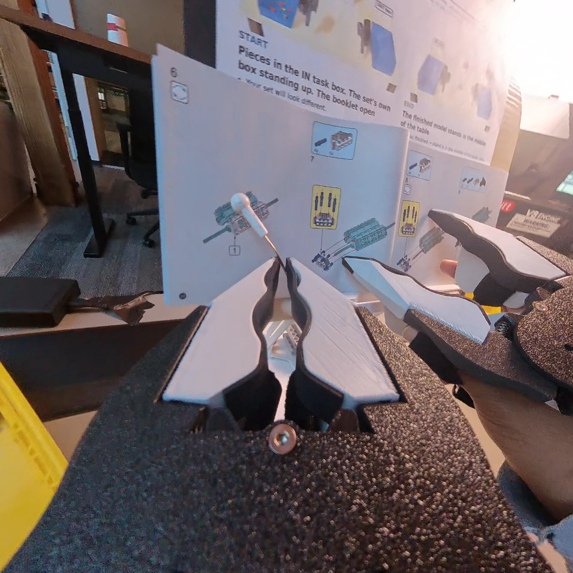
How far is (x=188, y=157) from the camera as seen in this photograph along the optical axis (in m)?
0.128

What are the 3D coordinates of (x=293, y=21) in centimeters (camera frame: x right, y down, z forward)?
(0.4, -15.6, 14.2)

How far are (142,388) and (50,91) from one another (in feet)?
8.227

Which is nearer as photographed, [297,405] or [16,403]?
[16,403]

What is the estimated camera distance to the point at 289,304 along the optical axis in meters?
0.184

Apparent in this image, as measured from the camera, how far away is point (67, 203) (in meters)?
1.854

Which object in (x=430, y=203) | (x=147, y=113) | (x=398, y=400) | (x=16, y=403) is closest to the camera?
(x=398, y=400)

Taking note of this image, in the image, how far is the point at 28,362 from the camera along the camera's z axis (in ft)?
0.858

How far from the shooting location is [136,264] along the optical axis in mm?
1506

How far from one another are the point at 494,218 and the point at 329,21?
0.264 m

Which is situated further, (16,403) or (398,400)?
(16,403)

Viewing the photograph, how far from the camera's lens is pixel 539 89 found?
16.97 inches

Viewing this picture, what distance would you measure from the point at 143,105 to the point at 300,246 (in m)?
2.020

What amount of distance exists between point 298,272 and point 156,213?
6.721ft

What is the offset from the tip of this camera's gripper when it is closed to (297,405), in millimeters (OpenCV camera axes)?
(12, 147, 114)

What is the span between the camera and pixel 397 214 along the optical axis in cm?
19.4

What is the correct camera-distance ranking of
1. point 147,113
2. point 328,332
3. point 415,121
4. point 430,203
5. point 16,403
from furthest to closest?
point 147,113 > point 430,203 > point 415,121 > point 16,403 > point 328,332

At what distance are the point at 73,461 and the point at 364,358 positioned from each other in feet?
0.249

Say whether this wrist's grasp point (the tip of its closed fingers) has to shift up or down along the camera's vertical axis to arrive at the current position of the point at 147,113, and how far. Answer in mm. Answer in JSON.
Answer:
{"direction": "up", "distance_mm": 1126}

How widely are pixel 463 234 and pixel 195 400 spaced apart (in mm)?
225

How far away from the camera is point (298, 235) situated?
17.0 cm

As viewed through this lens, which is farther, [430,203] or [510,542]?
[430,203]

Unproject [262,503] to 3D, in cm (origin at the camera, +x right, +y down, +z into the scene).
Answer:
(-0.4, 3.9, 4.3)

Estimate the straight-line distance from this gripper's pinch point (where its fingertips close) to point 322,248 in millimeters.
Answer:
41

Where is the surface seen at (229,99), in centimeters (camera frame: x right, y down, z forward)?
(-3.1, -10.2, 13.1)

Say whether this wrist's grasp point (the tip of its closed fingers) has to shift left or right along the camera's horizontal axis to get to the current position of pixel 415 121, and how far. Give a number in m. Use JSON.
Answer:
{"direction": "right", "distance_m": 0.105}

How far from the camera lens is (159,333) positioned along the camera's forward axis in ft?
1.085
